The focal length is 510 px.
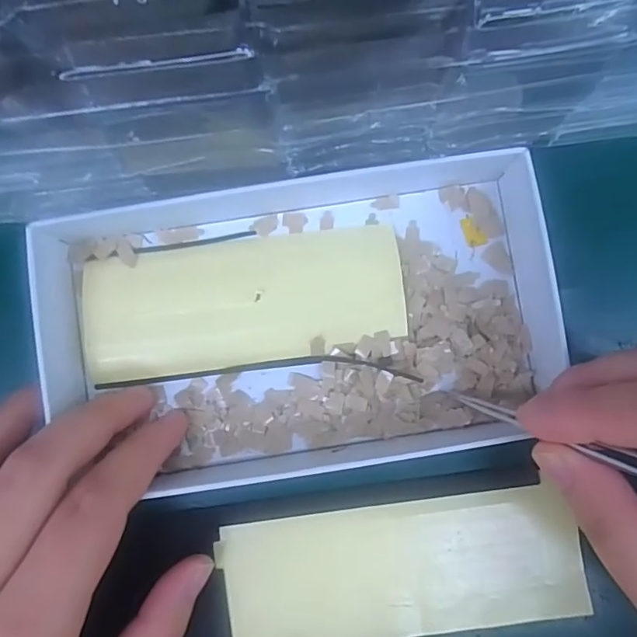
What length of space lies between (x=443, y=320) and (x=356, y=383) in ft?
0.131

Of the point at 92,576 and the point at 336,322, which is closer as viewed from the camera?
the point at 92,576

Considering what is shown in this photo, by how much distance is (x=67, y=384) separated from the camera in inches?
7.11

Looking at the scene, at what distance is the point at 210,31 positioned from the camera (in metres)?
0.123

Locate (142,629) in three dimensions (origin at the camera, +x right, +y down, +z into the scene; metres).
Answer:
(-0.057, 0.100, 0.163)

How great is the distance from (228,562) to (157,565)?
2.7 cm

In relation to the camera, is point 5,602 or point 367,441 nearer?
point 5,602

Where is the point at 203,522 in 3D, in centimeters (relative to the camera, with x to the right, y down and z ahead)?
(-4.3, 7.5, 18.8)

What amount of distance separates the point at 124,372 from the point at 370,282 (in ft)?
0.319

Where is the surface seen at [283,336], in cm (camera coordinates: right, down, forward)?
(-1.3, 0.7, 18.8)

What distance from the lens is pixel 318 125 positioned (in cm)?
14.9

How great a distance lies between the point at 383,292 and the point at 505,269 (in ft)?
0.162

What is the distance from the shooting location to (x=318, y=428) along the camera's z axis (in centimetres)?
19.1

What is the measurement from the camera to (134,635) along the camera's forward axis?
6.40 inches

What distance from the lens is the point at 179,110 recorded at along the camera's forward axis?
13.4cm

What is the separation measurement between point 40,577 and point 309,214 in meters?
0.146

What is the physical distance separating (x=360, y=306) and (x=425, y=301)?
0.025 metres

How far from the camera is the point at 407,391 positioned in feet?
0.622

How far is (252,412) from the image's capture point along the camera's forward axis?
191 millimetres

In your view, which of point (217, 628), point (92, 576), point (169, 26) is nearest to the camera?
point (169, 26)

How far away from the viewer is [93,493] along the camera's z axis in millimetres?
152

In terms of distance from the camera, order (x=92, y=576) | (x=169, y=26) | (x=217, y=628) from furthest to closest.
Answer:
(x=217, y=628)
(x=92, y=576)
(x=169, y=26)
